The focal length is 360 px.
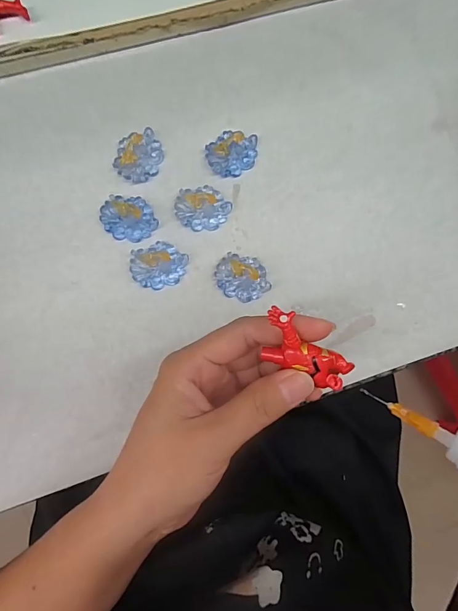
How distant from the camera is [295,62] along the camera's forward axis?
0.874ft

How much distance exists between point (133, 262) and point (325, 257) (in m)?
0.134

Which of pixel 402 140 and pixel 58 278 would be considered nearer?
pixel 58 278

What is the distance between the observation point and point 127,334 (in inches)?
9.50

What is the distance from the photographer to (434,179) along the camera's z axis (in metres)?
0.268

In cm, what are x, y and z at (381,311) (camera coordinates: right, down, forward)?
(10.9, 0.5, 25.6)

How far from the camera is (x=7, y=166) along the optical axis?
24.9 cm

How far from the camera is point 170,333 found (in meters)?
0.245

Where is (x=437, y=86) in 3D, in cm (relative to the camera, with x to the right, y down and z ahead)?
(15.9, -16.7, 27.4)

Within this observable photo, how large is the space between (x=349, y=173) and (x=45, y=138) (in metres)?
0.218

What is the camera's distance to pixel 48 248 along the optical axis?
0.244 meters

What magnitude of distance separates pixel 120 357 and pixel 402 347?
0.196m

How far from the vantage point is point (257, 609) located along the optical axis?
19.6cm

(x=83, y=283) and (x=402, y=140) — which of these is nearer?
(x=83, y=283)

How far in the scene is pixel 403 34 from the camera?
275 millimetres

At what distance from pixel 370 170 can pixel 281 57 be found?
0.350 ft

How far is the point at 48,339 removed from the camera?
0.237 m

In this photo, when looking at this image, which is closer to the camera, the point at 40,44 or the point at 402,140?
the point at 40,44

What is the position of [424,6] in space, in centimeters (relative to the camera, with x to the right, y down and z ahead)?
(15.1, -23.1, 27.8)

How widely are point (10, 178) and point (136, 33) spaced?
13.2 centimetres

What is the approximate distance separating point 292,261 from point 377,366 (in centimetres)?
9.5
